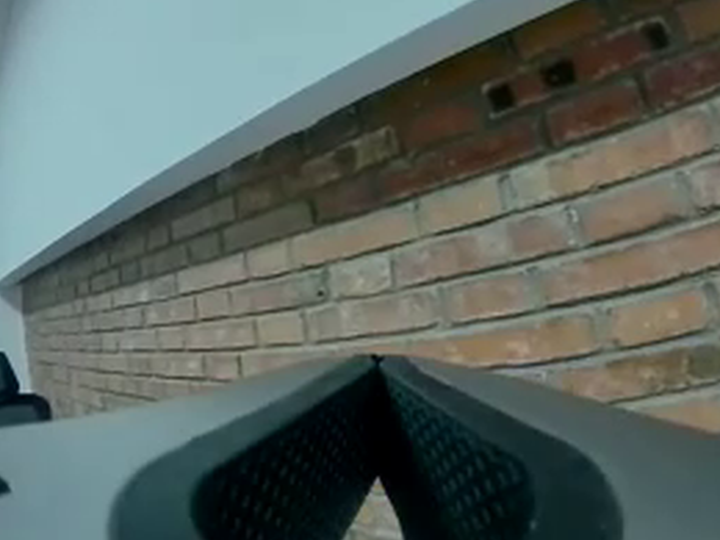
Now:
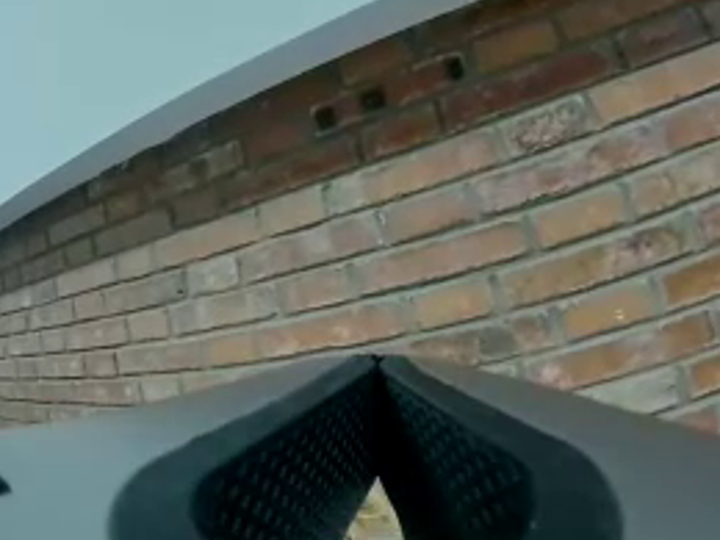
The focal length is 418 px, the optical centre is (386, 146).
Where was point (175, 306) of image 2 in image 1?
[314, 309]
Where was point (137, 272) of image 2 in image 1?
[270, 270]
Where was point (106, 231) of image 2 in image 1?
[236, 225]
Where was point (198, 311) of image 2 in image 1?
[340, 316]
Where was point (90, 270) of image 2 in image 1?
[216, 266]
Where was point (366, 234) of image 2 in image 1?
[555, 232]
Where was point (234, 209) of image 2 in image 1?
[388, 202]
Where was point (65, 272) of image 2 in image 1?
[188, 268]
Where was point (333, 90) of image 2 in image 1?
[510, 65]
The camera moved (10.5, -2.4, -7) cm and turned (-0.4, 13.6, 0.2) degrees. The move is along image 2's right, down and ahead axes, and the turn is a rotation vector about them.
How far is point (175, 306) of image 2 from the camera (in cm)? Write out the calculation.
Same point in image 1: (314, 309)
Lens distortion: too large to triangulate
Depth by eye ≈ 63.9 cm
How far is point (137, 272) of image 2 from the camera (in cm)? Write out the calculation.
Same point in image 1: (270, 270)
Lens distortion: too large to triangulate
Depth by eye ≈ 67.8 cm
